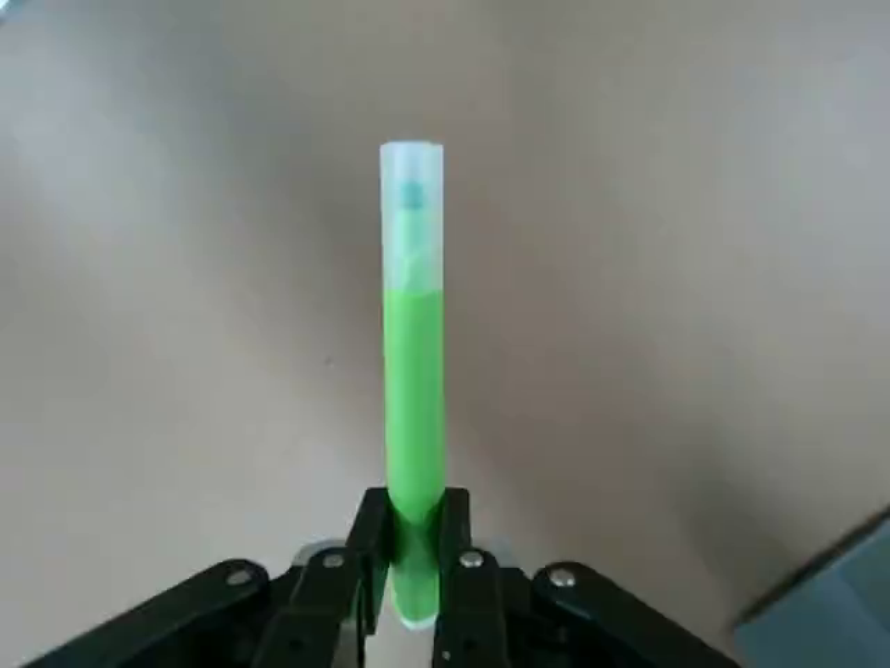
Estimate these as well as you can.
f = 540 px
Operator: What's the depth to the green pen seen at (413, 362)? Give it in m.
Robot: Around 0.135 m.
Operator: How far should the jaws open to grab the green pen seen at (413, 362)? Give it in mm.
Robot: Something like 15 mm.
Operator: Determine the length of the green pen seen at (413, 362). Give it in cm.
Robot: Maybe 12.4 cm.
